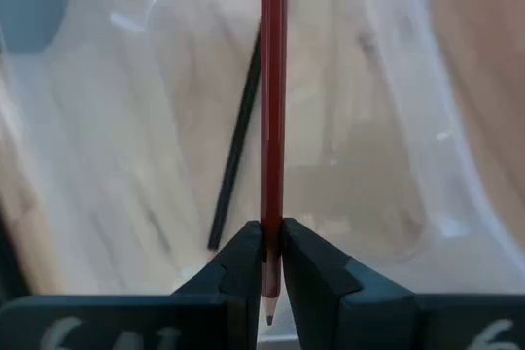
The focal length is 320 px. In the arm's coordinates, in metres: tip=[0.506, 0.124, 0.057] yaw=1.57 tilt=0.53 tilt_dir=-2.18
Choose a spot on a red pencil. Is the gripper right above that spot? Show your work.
Red pencil: at (273, 117)
Where the gripper would land: (308, 210)
Gap right in the picture ≈ 0.006 m, after correcting for the viewing angle (in raw pixels, the point is left of the landing spot)
Gap up in the picture ≈ 0.038 m
Picture right, in the arm's axes = (cos(yaw), sin(yaw)) = (cos(1.57), sin(1.57)) = (0.001, 1.000)
Picture up, in the arm's axes = (-sin(yaw), cos(yaw)) = (-1.000, 0.001)
Move = gap right * picture right + gap up * picture up = 0.006 * (0.001, 1.000) + 0.038 * (-1.000, 0.001) = (-0.038, 0.006) m
Target = tip + move = (0.506, 0.124) + (-0.038, 0.006) = (0.468, 0.130) m
Distance to move = sqrt((-0.038)^2 + 0.006^2) = 0.038 m
Lined up (within 0.02 m)? 0.038 >= 0.02, so no
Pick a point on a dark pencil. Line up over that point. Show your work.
Dark pencil: at (235, 146)
Where the gripper would land: (308, 210)
Gap right in the picture ≈ -0.039 m
Gap up in the picture ≈ 0.033 m
Picture right, in the arm's axes = (cos(yaw), sin(yaw)) = (cos(1.57), sin(1.57)) = (0.001, 1.000)
Picture up, in the arm's axes = (-sin(yaw), cos(yaw)) = (-1.000, 0.001)
Move = gap right * picture right + gap up * picture up = -0.039 * (0.001, 1.000) + 0.033 * (-1.000, 0.001) = (-0.033, -0.039) m
Target = tip + move = (0.506, 0.124) + (-0.033, -0.039) = (0.473, 0.085) m
Distance to move = sqrt((-0.033)^2 + (-0.039)^2) = 0.051 m
Lined up to begin with (within 0.02 m)? 0.051 >= 0.02, so no
